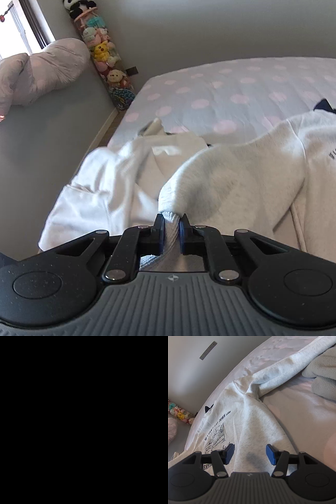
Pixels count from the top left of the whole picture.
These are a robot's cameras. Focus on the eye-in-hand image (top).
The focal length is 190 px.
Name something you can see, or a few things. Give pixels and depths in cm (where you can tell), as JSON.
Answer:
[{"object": "sleeve", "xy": [229, 175]}, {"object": "grey sweatshirt", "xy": [326, 186], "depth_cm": 29.3}, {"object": "polka-dot bedspread", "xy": [236, 85], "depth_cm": 69.9}, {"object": "crumpled white garment", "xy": [99, 186]}]

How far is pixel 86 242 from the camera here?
0.281ft

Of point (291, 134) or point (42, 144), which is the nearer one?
point (291, 134)

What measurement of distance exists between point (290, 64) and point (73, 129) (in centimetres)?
158.5

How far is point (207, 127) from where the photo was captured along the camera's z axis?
0.56 m

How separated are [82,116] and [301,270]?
176.1cm

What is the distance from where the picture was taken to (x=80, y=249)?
80mm

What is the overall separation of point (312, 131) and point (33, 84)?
4.502ft

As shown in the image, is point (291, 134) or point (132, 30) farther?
point (132, 30)

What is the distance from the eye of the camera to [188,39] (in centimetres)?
155.5

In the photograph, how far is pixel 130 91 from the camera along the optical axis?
1.92m

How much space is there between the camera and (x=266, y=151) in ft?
1.24

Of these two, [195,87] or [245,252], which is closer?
[245,252]

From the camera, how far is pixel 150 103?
81.6 cm

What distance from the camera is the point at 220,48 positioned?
155.0 cm

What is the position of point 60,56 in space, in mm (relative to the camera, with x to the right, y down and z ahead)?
(-842, -875, 1139)

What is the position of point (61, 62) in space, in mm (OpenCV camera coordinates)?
(-826, -817, 1146)

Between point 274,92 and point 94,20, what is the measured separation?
177.5 cm
